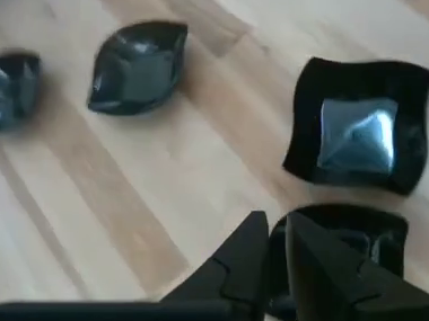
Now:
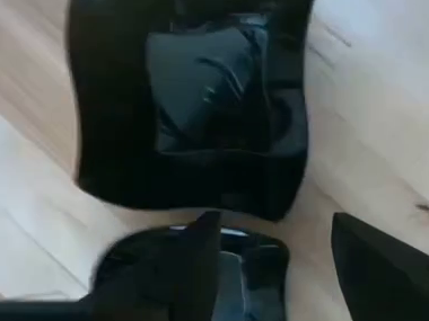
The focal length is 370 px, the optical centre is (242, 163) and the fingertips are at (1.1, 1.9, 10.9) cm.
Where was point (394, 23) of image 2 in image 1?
out of view
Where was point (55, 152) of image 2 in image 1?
[246, 160]
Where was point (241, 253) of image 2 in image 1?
[363, 230]
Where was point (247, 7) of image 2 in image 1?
[385, 88]
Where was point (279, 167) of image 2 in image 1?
[407, 171]
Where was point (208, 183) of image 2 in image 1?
[357, 176]
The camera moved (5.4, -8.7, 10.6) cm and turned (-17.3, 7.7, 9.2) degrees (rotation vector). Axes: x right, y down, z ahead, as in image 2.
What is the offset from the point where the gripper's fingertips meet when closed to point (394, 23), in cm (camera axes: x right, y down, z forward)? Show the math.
In image 1: out of view, so can't triangulate
Depth by eye ~ 14.8 cm
Right of the camera = (x - centre x) * depth / focal length = (394 - 242) * 14.8 / 370 = 6.1 cm
Down from the camera = (y - centre y) * depth / focal length = (23 - 163) * 14.8 / 370 = -5.6 cm
Offset = (right, down, depth) - fingertips = (6.1, -5.6, 14.8) - (1.1, 1.9, 10.9) = (5.0, -7.5, 3.9) cm
Between the fingers? no
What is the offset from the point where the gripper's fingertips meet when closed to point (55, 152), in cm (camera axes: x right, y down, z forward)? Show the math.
In image 1: (246, 160)
Lens distortion: small
With the camera's turn undone = (246, 160) rotated by (17.3, -7.7, -9.2) degrees = (185, 48)
Disparity in x = 185 - 55 = 130 px
Pixels from centre = 185 - 242 = -57 px
Depth = (focal length * move right - pixels from centre * move ahead) / disparity = (370 * 5.4 - (-57) * 10.6) / 130 = (1998 - (-604.2)) / 130 = 2602.2 / 130 = 20.0 cm
Right of the camera = (x - centre x) * depth / focal length = (55 - 242) * 20.0 / 370 = -10.1 cm
Down from the camera = (y - centre y) * depth / focal length = (152 - 163) * 20.0 / 370 = -0.6 cm
Offset = (right, down, depth) - fingertips = (-10.1, -0.6, 20.0) - (1.1, 1.9, 10.9) = (-11.2, -2.5, 9.1) cm
Between the fingers? no
